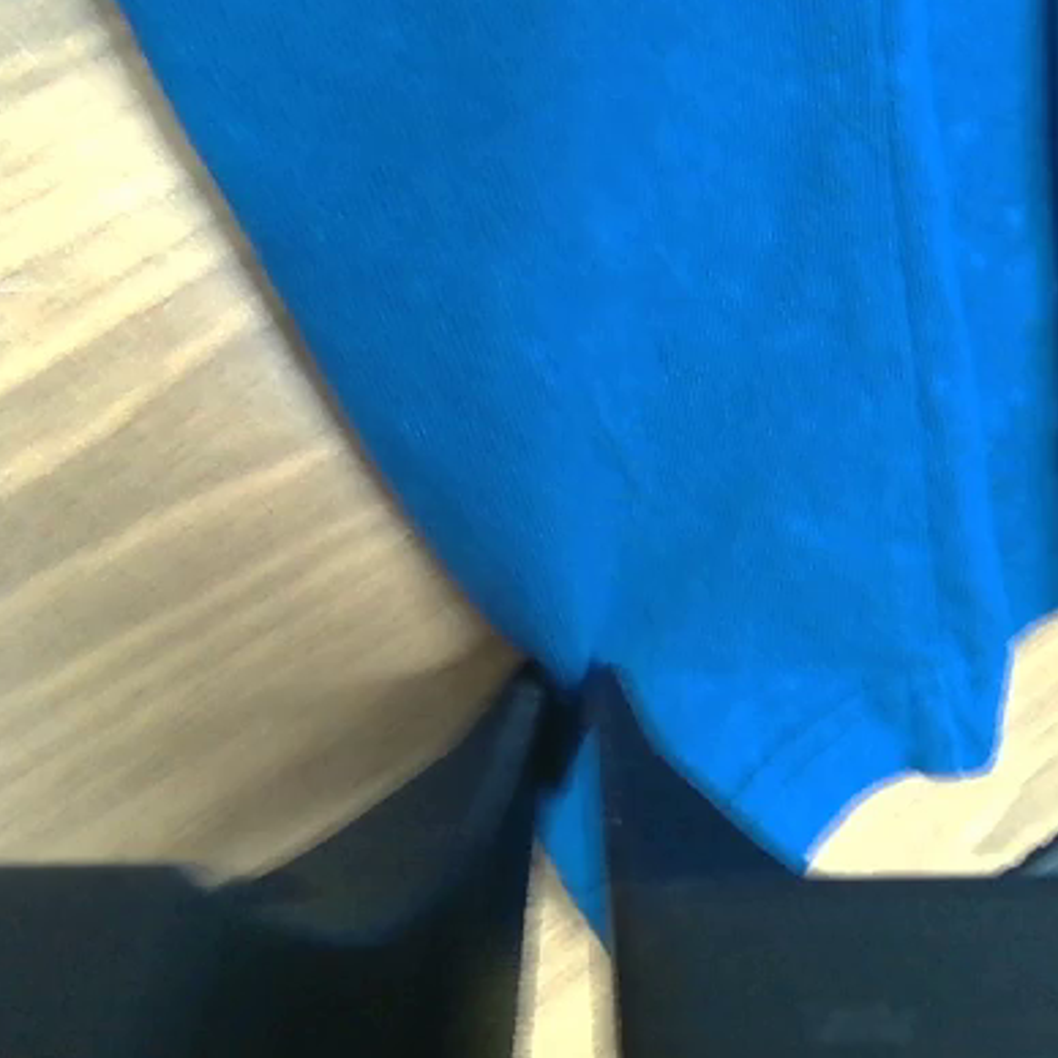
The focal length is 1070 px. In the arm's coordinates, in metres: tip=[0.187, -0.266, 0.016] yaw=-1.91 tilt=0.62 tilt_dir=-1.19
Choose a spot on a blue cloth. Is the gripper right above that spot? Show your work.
Blue cloth: pixel (813, 279)
Spot straight below the gripper: (561, 684)
Gap right in the picture ≈ 0.036 m
Gap up in the picture ≈ 0.053 m
Picture right, in the arm's axes = (cos(yaw), sin(yaw)) = (cos(-1.91), sin(-1.91)) = (-0.333, -0.943)
Picture up, in the arm's axes = (-sin(yaw), cos(yaw)) = (0.943, -0.333)
Move = gap right × picture right + gap up × picture up = 0.036 × (-0.333, -0.943) + 0.053 × (0.943, -0.333) = (0.038, -0.052) m
Goal = tip + move = (0.187, -0.266) + (0.038, -0.052) = (0.225, -0.318) m
Length of the move = √(0.038² + (-0.052)²) = 0.064 m
Lined up (within 0.02 m)? 0.064 ≥ 0.02, so no
